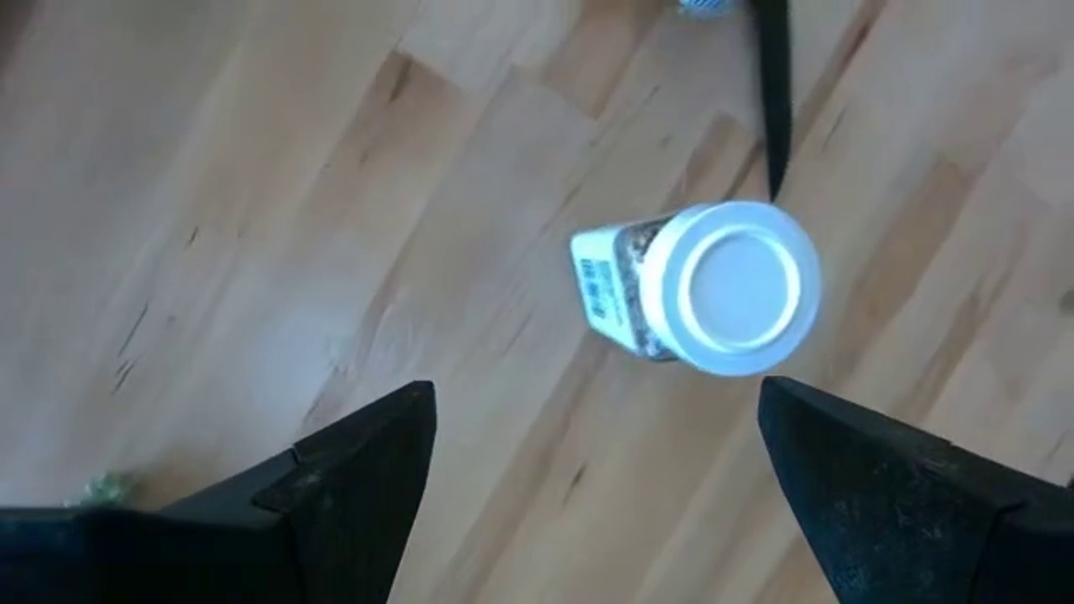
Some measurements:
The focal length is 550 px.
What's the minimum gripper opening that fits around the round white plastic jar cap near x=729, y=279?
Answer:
4.7 cm.
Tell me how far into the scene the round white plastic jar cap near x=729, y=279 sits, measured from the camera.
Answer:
13.6 cm.
